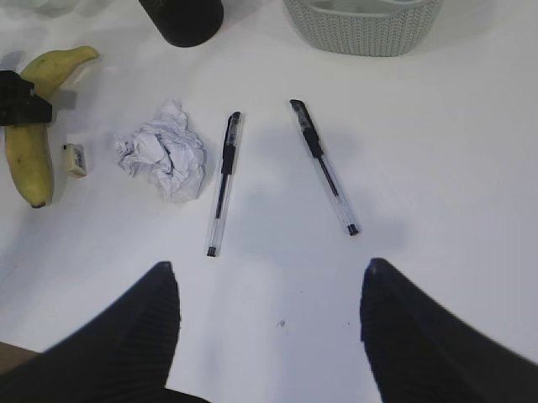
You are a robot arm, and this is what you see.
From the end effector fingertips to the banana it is 41.4cm.
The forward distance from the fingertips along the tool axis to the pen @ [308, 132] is 28.8cm.
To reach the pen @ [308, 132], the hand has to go right.
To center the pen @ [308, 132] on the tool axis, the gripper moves 4.7cm to the right and 4.6cm down.
